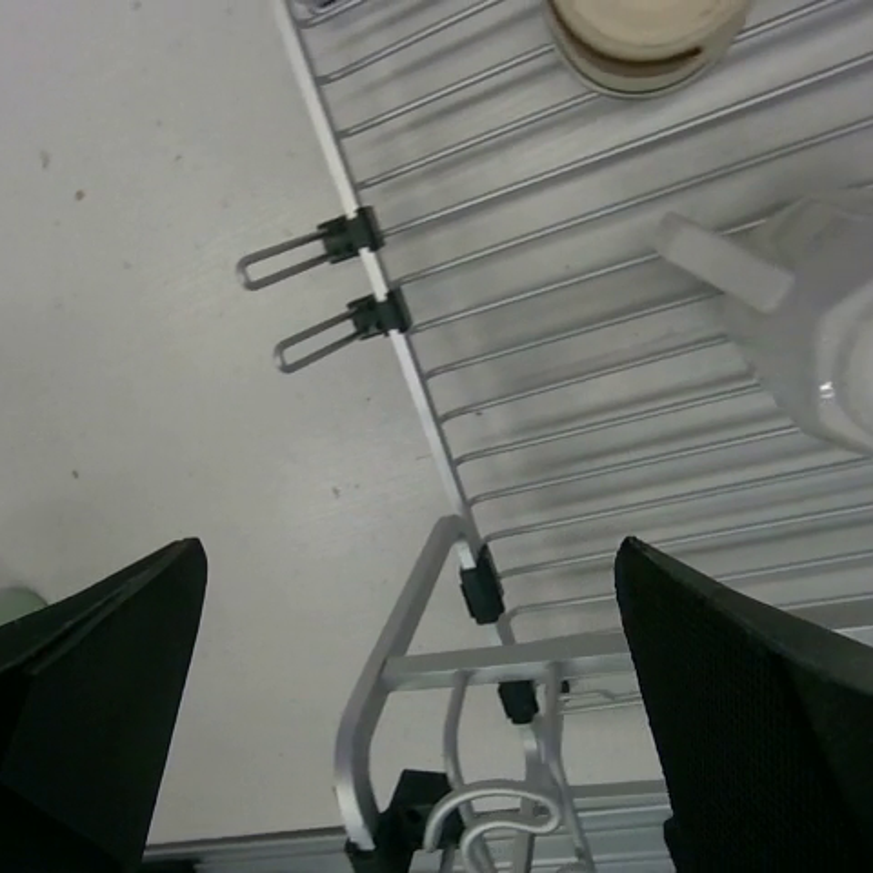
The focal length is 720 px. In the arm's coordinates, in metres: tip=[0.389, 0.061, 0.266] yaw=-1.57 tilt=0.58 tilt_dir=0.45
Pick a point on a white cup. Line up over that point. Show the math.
White cup: at (852, 308)
Where the gripper would land: (539, 317)
Gap right in the image ≈ 0.103 m
Gap up in the image ≈ 0.036 m
Image right, in the arm's axes = (cos(yaw), sin(yaw)) = (cos(-1.57), sin(-1.57)) = (0.001, -1.000)
Image up, in the arm's axes = (-sin(yaw), cos(yaw)) = (1.000, 0.001)
Move = gap right × image right + gap up × image up = 0.103 × (0.001, -1.000) + 0.036 × (1.000, 0.001) = (0.036, -0.103) m
New position = tip + move = (0.389, 0.061) + (0.036, -0.103) = (0.425, -0.042) m
Length of the move = √(0.036² + (-0.103)²) = 0.109 m
Lined up before the move (within 0.02 m)? 0.109 ≥ 0.02, so no
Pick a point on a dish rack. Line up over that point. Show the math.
Dish rack: at (592, 410)
Where the gripper would land: (539, 317)
Gap right in the image ≈ 0.032 m
Gap up in the image ≈ -0.049 m
Image right, in the arm's axes = (cos(yaw), sin(yaw)) = (cos(-1.57), sin(-1.57)) = (0.001, -1.000)
Image up, in the arm's axes = (-sin(yaw), cos(yaw)) = (1.000, 0.001)
Move = gap right × image right + gap up × image up = 0.032 × (0.001, -1.000) + (-0.049) × (1.000, 0.001) = (-0.049, -0.032) m
New position = tip + move = (0.389, 0.061) + (-0.049, -0.032) = (0.340, 0.029) m
Length of the move = √((-0.049)² + (-0.032)²) = 0.059 m
Lined up before the move (within 0.02 m)? 0.059 ≥ 0.02, so no
